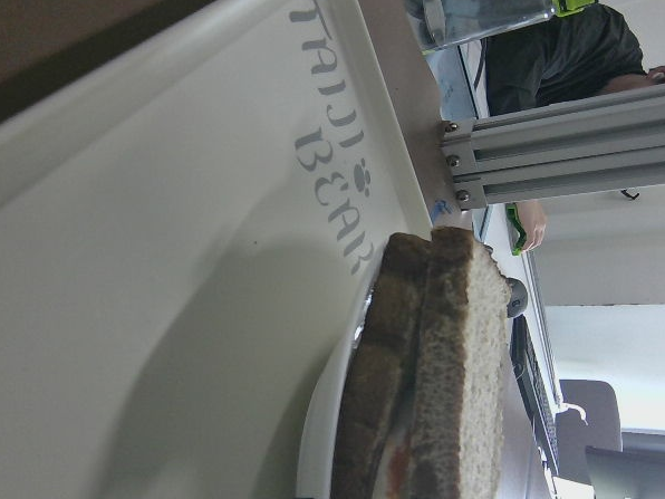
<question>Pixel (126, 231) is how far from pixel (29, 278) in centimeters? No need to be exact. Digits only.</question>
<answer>3</answer>
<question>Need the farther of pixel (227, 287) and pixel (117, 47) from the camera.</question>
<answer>pixel (227, 287)</answer>
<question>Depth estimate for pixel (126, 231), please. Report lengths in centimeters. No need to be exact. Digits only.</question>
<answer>14</answer>
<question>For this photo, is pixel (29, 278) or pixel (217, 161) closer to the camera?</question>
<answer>pixel (29, 278)</answer>
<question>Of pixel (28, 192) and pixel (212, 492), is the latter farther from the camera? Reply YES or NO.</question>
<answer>YES.</answer>
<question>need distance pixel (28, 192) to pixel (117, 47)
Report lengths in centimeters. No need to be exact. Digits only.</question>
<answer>5</answer>
